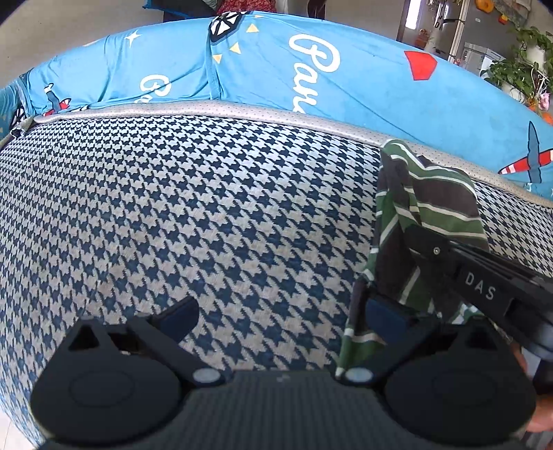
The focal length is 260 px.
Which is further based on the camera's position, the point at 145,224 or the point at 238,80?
the point at 238,80

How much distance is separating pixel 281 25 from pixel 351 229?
0.340 m

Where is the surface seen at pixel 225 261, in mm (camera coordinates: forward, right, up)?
(226, -50, -20)

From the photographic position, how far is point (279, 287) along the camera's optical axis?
0.214 metres

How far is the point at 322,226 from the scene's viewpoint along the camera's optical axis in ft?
0.829

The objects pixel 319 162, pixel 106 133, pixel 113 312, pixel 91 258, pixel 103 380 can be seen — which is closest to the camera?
pixel 103 380

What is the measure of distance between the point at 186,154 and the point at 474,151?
47.3cm

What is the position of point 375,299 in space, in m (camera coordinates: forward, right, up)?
(0.127, 0.049, -0.032)

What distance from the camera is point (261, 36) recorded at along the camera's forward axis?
31.7 cm

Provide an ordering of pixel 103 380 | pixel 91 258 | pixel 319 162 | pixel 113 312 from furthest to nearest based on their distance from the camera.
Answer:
1. pixel 319 162
2. pixel 91 258
3. pixel 113 312
4. pixel 103 380

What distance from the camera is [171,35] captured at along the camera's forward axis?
32.0 cm

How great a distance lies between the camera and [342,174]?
30.2 centimetres

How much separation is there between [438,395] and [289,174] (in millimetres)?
275

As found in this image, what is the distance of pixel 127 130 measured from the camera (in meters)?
0.350

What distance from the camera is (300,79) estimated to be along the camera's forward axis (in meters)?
0.351

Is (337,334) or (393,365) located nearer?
(393,365)

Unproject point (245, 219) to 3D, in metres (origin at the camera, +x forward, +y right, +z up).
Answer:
(0.254, -0.037, 0.019)

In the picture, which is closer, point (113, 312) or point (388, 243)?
point (113, 312)

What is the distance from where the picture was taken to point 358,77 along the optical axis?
33.1cm

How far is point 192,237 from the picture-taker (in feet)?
0.780

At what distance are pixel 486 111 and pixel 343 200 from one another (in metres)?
0.344

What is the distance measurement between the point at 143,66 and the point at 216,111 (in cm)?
20.1

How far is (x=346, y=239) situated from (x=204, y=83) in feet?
1.158
